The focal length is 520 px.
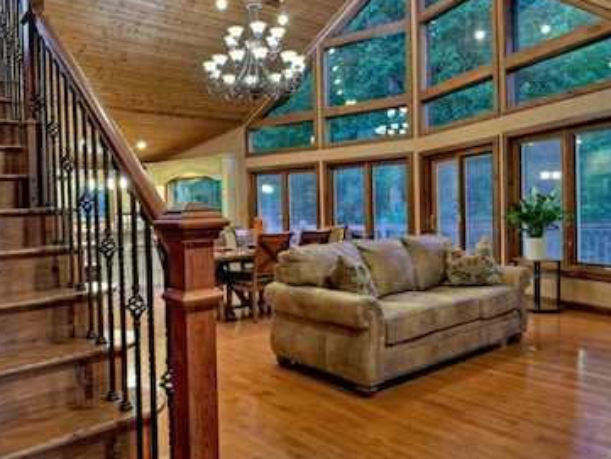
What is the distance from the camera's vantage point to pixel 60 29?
20.7 ft

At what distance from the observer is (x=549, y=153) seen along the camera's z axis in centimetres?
614

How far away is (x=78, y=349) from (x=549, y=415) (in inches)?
99.5

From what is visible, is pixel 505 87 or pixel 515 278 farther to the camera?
pixel 505 87

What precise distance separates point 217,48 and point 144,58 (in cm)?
113

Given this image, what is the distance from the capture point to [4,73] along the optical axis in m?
2.98

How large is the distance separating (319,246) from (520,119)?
3.46 m

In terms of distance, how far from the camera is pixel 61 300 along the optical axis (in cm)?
189

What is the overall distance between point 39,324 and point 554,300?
566 cm

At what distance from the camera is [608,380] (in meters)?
3.67

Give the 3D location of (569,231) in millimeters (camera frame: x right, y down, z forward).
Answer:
(2777, 5, 6037)

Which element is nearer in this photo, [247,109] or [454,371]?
[454,371]

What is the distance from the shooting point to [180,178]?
393 inches

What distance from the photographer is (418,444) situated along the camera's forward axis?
2.67 m

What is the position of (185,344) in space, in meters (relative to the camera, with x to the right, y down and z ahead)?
(-0.34, 0.32, 1.44)

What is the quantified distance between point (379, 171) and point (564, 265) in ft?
9.90

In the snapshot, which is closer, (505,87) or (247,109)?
(505,87)

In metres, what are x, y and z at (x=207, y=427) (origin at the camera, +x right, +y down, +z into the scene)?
(-0.29, 0.57, 1.50)

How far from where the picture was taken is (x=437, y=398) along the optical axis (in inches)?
130

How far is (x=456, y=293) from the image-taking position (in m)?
4.18

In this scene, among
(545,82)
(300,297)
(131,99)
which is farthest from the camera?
(131,99)

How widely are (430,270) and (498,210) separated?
2527 millimetres

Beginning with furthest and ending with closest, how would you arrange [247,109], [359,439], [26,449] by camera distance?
[247,109] > [359,439] > [26,449]
